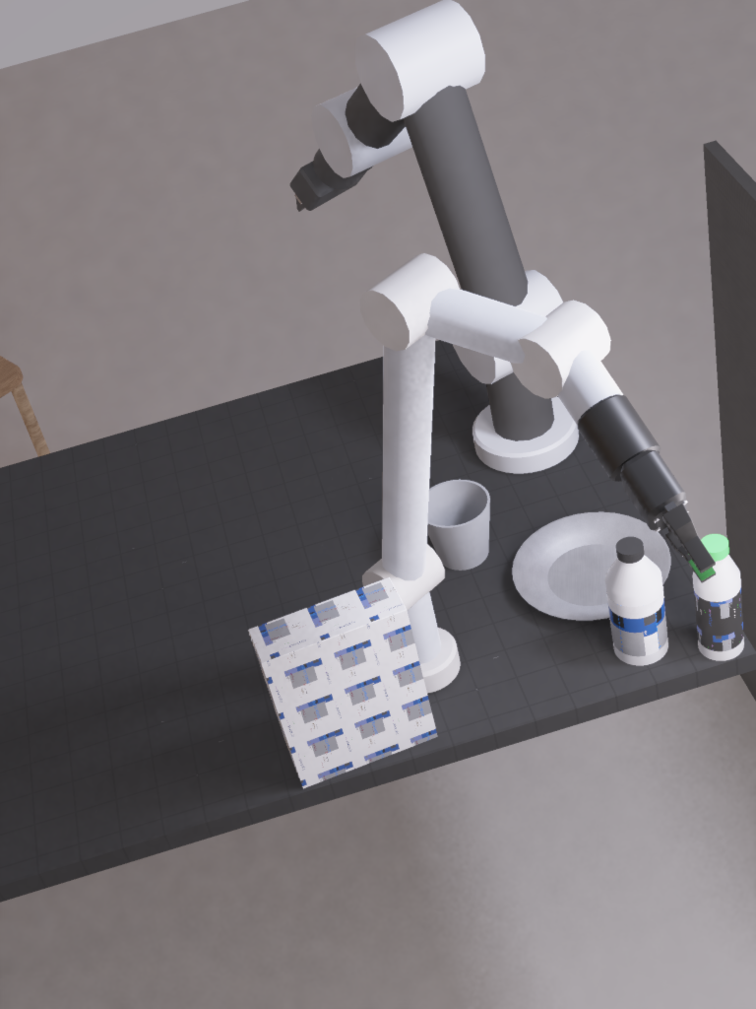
Let me know whether the box located at [346, 681] is farther from the camera than 1.1 metres.
A: Yes
B: No
Answer: A: Yes
whether the plate located at [579, 563] is farther from the viewer than point [199, 389]
A: No
B: Yes
Answer: A: No
Of the two, the cup located at [459, 510] and the bottle located at [636, 605], which one is farther back?
A: the bottle
B: the cup
Answer: B: the cup
